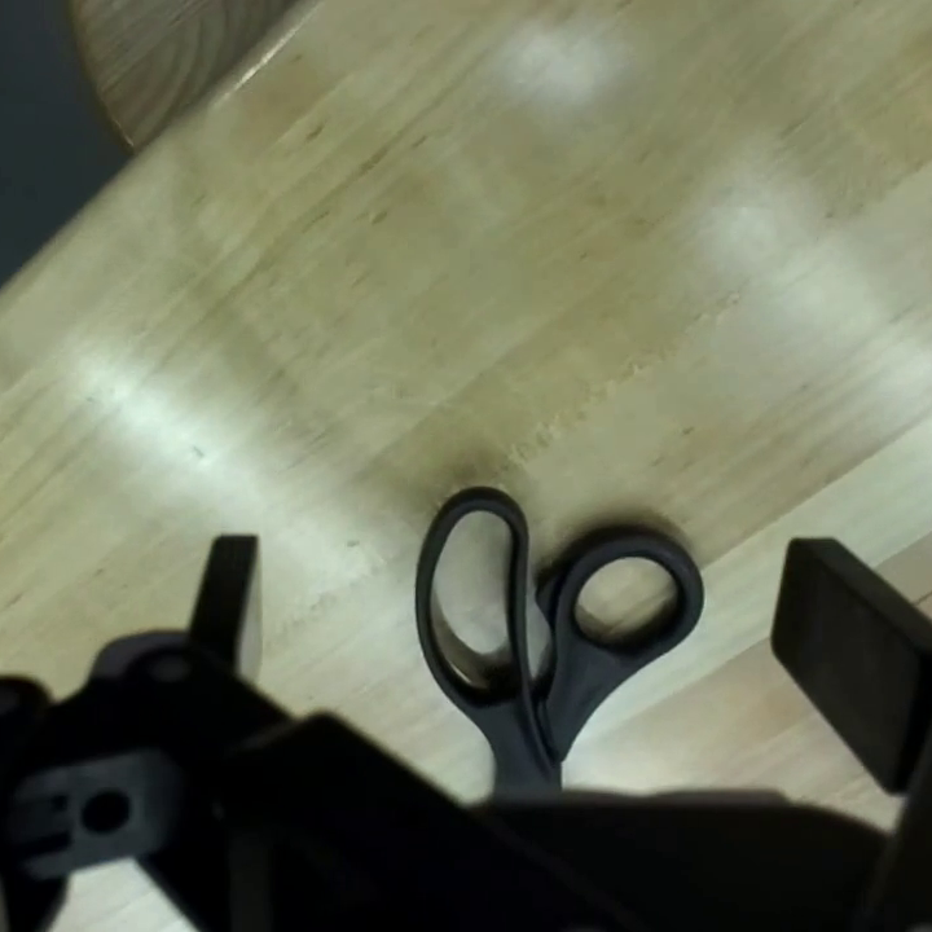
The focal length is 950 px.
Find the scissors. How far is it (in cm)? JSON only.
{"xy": [527, 707], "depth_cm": 26.5}
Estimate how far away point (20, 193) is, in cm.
125.3
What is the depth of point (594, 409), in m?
0.247
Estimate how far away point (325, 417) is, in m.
0.256
